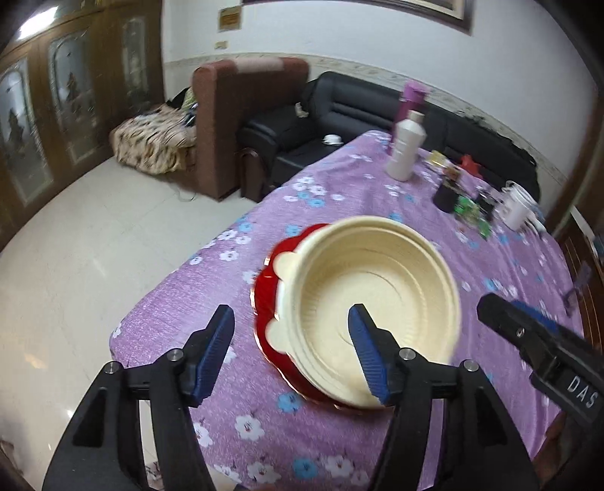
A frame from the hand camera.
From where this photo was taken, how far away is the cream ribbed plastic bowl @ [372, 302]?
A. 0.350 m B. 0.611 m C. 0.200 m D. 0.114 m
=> C. 0.200 m
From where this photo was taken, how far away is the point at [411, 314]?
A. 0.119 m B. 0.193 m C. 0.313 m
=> B. 0.193 m
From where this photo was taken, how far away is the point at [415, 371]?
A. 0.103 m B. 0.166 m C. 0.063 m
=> C. 0.063 m
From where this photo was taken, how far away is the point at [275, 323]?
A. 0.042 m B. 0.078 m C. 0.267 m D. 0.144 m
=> D. 0.144 m
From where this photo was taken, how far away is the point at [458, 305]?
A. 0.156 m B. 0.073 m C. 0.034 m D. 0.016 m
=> A. 0.156 m
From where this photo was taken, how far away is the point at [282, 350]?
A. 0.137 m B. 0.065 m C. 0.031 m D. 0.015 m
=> A. 0.137 m
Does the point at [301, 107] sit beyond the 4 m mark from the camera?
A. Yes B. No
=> B. No
